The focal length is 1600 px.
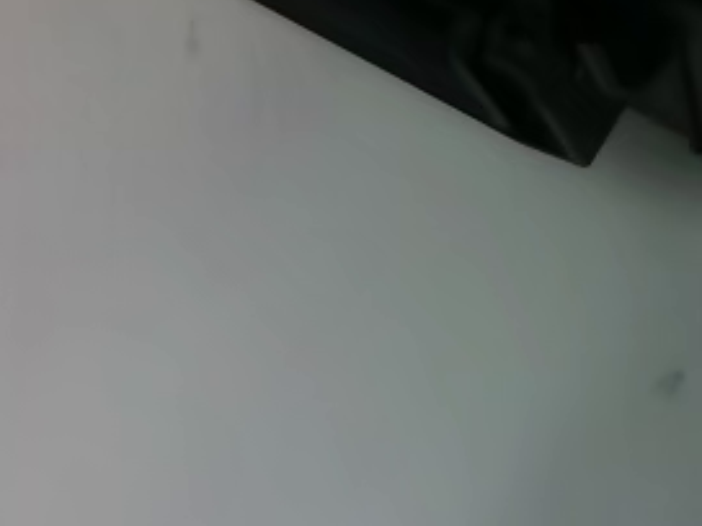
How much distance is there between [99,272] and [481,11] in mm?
91

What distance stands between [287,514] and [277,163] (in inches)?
2.54

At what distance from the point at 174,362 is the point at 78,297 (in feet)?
0.072

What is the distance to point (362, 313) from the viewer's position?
0.291m

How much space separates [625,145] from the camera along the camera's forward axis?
0.943ft

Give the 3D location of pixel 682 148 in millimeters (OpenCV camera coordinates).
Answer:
(59, -21, 286)

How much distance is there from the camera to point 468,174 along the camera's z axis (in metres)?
0.291

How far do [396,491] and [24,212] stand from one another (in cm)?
8.8

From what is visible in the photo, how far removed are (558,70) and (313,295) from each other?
72 millimetres

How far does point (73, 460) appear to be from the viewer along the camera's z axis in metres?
0.296

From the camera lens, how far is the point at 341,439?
288 mm

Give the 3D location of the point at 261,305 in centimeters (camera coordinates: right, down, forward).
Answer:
(-1.6, 0.8, 29.5)

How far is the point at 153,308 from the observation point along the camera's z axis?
11.73 inches

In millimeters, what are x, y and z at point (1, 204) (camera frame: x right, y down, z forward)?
(-65, -11, 306)

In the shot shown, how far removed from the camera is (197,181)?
30.0 centimetres

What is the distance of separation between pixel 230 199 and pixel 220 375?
33 millimetres

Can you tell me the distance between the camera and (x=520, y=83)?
251 millimetres

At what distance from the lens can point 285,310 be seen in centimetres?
29.4
